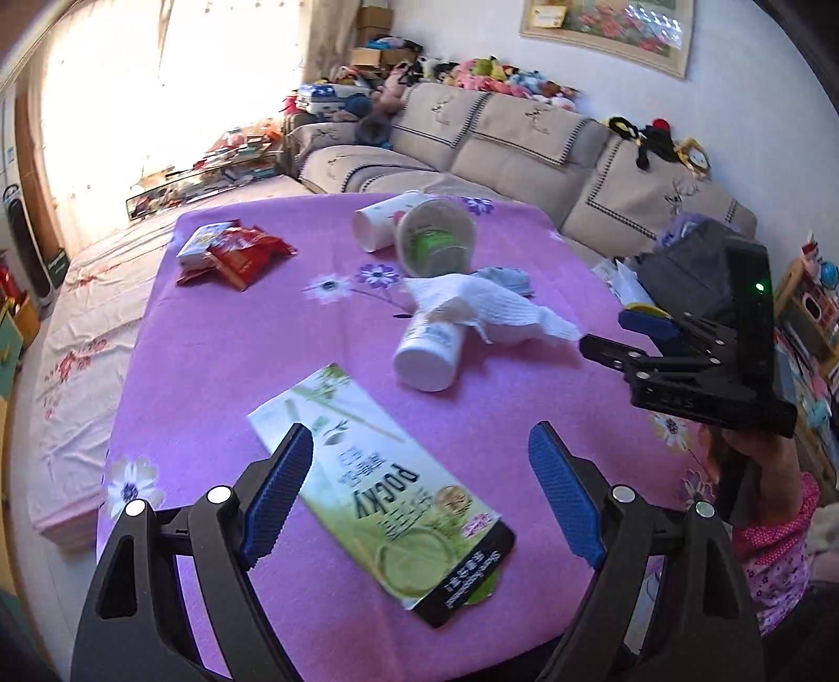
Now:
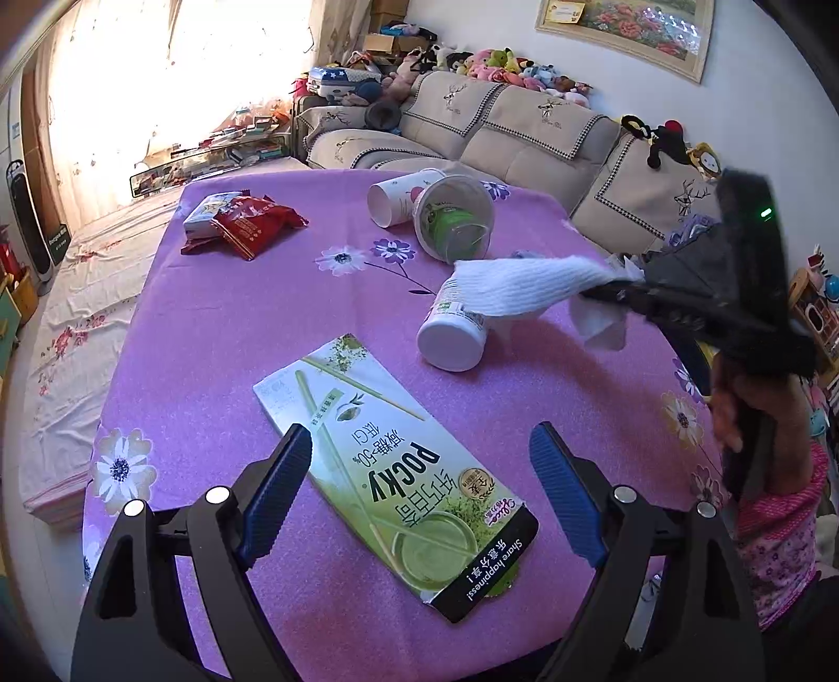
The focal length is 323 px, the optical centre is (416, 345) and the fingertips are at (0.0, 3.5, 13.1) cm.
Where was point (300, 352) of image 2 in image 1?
[290, 381]
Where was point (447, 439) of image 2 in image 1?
[426, 459]
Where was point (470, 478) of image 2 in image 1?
[447, 495]
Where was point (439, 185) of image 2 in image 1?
[420, 209]
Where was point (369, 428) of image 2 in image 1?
[353, 451]
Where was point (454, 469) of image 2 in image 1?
[432, 487]
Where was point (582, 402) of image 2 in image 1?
[562, 415]
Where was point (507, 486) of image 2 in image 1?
[485, 501]
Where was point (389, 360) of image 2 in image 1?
[373, 386]
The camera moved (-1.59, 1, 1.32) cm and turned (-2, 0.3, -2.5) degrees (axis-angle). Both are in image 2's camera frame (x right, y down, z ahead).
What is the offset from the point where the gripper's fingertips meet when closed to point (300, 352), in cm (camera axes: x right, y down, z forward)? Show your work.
Match in image 1: (290, 381)
Lens distortion: too large to triangulate
Depth by eye ≈ 22.7 cm
Right of the camera ≈ -8.5 cm
Down from the camera ≈ 0.5 cm
From the fingertips = (right, down, depth) - fingertips = (-8.5, 0.5, 22.7) - (0.0, 3.5, 13.1) = (-8.5, -3.0, 9.6) cm
If I closed now, would that point be between the fingertips? no
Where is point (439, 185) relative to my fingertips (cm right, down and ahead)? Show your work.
Match in image 1: (420, 209)
Lens distortion: too large to triangulate
Depth by eye ≈ 29.1 cm
Right of the camera ≈ 2.3 cm
Down from the camera ≈ -15.8 cm
From the fingertips = (right, down, depth) - fingertips = (2.3, -15.8, 29.1) - (0.0, 3.5, 13.1) = (2.3, -19.3, 16.0) cm
If I closed now, would that point be between the fingertips? no
